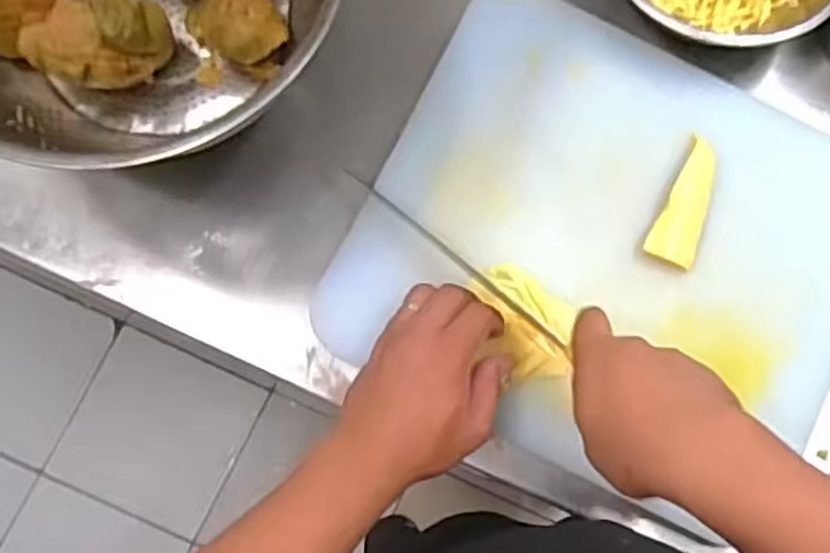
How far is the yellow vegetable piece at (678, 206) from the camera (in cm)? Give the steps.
Endpoints: (712, 147), (657, 262)
Physical size ≈ 10.2 cm
Apparent size = √((712 − 657)² + (262 − 147)²) = 127 px
Focal length ≈ 780 px
Distance = focal length × physical size ÷ apparent size = 780 × 10.2 ÷ 127 = 62.6 cm
